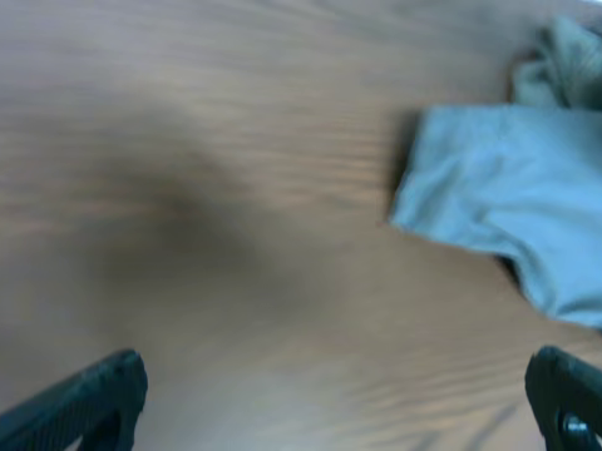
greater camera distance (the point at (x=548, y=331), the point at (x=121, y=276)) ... The point at (x=548, y=331)
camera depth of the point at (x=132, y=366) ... 0.095 m
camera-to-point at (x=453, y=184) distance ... 0.328 m
